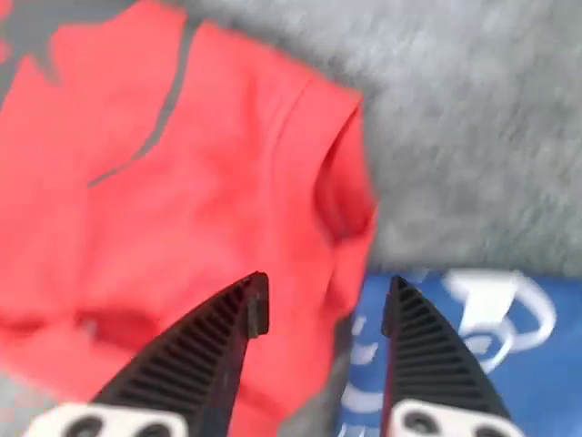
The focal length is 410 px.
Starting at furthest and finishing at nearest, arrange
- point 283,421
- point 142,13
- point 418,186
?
1. point 283,421
2. point 418,186
3. point 142,13

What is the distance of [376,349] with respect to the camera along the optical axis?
166mm

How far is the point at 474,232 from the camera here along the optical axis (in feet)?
0.555

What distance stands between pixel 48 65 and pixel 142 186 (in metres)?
0.051

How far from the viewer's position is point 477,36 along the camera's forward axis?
0.141 metres

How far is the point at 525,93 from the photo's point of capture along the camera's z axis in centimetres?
14.8

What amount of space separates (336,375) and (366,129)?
11.9 cm

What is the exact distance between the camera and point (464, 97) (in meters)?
0.148

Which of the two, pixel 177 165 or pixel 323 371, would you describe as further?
pixel 323 371

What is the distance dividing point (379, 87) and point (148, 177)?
9.3 cm

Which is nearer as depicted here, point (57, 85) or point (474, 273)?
point (57, 85)

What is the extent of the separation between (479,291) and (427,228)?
31 mm

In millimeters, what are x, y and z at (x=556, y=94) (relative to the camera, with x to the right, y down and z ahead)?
(93, -45, 149)

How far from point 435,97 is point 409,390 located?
105 millimetres

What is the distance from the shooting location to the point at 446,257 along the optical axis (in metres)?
0.173

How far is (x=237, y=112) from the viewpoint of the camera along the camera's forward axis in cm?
14.7

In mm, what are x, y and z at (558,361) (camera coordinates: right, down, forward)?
(97, 54, 154)

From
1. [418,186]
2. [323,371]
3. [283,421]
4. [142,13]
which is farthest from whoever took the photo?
[283,421]

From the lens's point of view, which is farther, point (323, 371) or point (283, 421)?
point (283, 421)

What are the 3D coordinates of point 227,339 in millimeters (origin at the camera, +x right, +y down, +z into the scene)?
(-18, 30, 101)

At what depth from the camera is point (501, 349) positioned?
0.516 feet

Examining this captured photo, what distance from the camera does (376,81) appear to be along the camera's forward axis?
0.479ft

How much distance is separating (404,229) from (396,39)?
0.072 m
